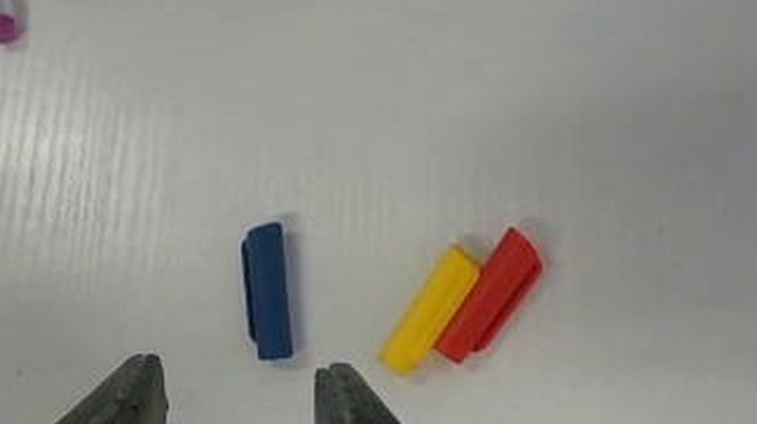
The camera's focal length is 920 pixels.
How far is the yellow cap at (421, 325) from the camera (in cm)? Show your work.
Real size ≈ 4.2 cm
Endpoints: (391, 372), (469, 252)
Size in pixels = √((469 - 391)² + (372 - 252)²) = 143 px
Distance = focal length · real size / size in pixels = 920 · 4.2 / 143 = 27.0 cm
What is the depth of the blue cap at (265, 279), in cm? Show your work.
Real size ≈ 4.1 cm
Endpoints: (262, 226), (270, 359)
Size in pixels = √((270 - 262)² + (359 - 226)²) = 133 px
Distance = focal length · real size / size in pixels = 920 · 4.1 / 133 = 28.4 cm
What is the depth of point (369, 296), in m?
0.284
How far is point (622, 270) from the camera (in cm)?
26.5
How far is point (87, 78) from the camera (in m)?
0.320
